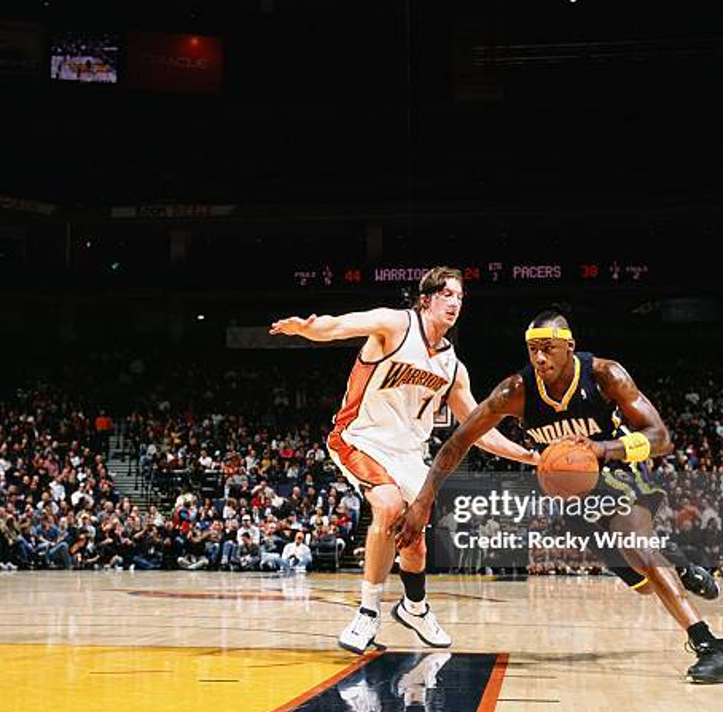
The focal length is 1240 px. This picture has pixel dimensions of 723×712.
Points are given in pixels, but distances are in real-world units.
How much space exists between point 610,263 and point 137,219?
14.6m

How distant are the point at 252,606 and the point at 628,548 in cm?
773

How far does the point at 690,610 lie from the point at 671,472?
15.3 m

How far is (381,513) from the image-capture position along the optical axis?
8.61m

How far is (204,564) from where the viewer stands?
932 inches

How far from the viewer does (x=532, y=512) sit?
2153 cm

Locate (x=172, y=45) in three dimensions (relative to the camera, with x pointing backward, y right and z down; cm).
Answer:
(-3893, -595, -980)

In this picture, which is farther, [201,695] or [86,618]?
[86,618]

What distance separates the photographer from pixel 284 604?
48.2ft

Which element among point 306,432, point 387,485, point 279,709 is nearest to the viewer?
point 279,709

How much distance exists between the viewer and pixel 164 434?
30113 millimetres

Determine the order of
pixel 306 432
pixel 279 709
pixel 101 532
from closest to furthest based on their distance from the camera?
pixel 279 709 → pixel 101 532 → pixel 306 432

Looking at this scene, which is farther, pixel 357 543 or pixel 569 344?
pixel 357 543

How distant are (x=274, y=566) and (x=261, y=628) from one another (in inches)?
456

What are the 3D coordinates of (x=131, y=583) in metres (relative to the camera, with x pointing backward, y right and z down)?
(-18.94, -3.54, 3.50)

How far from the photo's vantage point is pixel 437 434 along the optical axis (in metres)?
25.0

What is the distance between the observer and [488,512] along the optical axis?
21.8m

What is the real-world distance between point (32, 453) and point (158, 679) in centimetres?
2064

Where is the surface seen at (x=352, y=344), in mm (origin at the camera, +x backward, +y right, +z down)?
(-34125, -243, -307)

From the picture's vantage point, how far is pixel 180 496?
25.6 meters

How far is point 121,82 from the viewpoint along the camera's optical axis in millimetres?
38500

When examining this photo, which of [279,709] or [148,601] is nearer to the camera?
[279,709]

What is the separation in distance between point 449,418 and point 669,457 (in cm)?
1173
